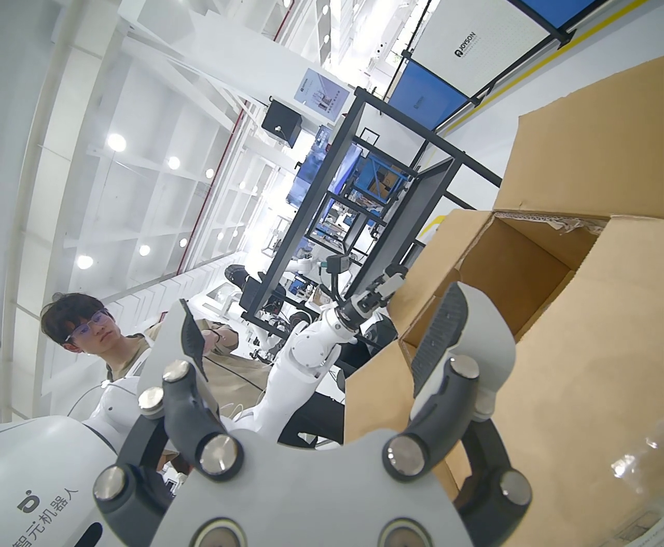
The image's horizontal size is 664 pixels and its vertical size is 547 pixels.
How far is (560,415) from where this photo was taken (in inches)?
5.89

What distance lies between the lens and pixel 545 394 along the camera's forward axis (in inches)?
6.45

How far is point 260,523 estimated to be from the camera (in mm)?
52

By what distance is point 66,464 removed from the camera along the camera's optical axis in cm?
29.7

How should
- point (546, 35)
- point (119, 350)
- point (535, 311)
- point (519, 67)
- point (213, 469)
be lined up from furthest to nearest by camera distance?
1. point (519, 67)
2. point (546, 35)
3. point (119, 350)
4. point (535, 311)
5. point (213, 469)

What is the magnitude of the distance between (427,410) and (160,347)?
0.09 meters

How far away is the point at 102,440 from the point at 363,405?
39.6cm

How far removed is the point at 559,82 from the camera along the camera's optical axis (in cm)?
152.9

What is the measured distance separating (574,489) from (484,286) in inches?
10.59

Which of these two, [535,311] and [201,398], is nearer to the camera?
[201,398]

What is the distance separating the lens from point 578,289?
173 millimetres

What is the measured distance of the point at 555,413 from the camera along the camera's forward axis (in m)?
0.15

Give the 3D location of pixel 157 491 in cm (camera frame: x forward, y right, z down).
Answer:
(6.7, -4.5, 5.8)

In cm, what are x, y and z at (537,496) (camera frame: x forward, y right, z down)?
(13.9, 13.1, 13.1)

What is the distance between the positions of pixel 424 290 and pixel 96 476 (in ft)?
1.72

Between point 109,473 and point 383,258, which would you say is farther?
point 383,258

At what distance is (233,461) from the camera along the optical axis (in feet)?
0.18

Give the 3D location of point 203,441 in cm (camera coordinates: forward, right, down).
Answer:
(6.2, -2.9, 4.0)

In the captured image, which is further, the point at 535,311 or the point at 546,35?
the point at 546,35

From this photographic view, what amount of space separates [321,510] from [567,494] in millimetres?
172

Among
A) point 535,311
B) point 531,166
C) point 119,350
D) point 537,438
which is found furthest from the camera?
point 119,350

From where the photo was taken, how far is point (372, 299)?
448 mm

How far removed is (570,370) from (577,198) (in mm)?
154
